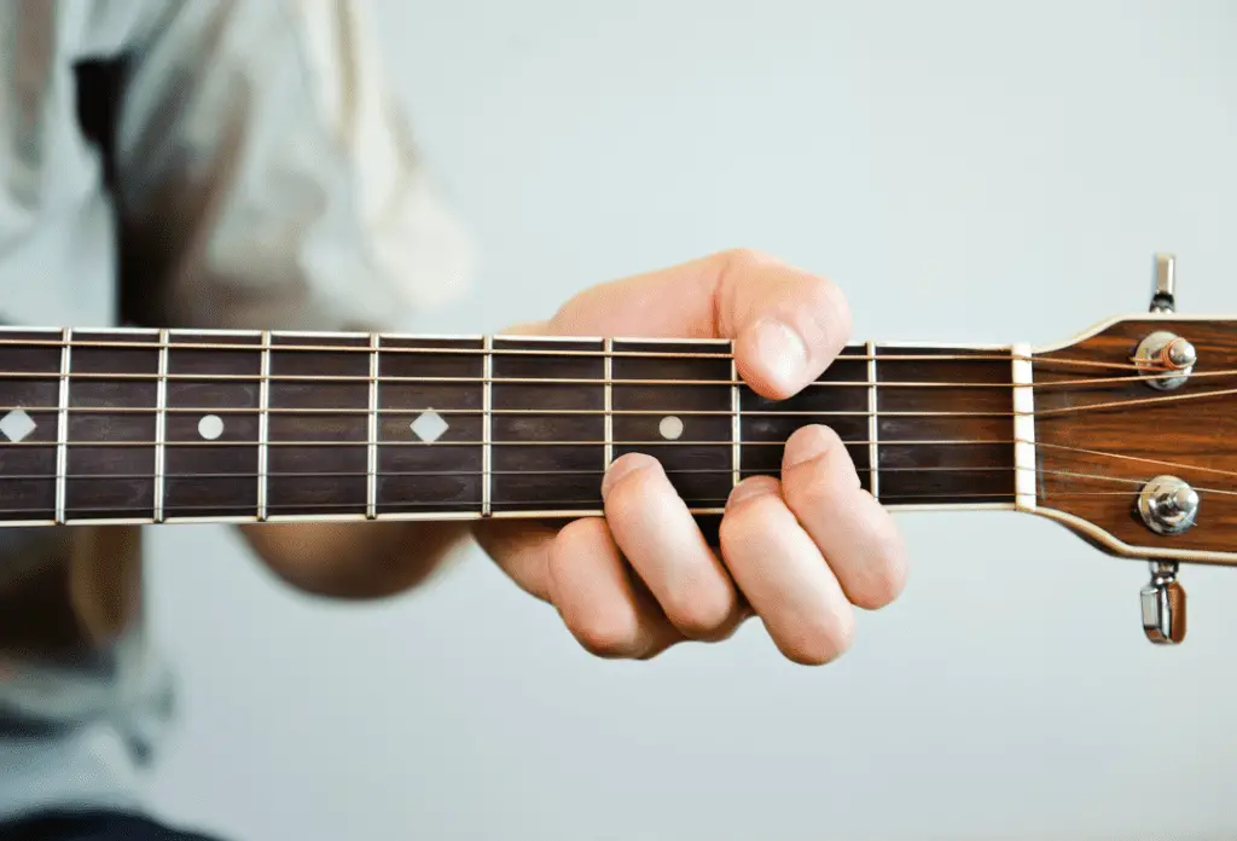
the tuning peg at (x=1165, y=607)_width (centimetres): 1.1
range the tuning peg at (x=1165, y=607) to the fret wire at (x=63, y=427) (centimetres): 27.7
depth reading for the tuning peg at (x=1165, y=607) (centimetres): 23.2
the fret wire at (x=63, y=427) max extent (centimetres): 4.6
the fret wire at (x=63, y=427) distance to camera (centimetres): 21.3
